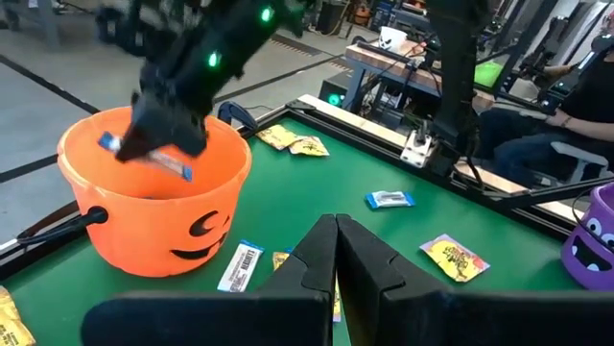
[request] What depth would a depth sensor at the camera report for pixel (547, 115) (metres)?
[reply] ~1.51 meters
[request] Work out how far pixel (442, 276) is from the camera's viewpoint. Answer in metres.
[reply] ~0.45 meters
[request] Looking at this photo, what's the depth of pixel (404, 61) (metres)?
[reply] ~1.58 meters
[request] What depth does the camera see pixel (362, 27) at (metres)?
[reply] ~5.45 meters
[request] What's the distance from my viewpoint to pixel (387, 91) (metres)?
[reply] ~2.48 meters
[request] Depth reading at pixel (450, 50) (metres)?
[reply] ~0.45 meters
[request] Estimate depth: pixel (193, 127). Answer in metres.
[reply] ~0.23 meters
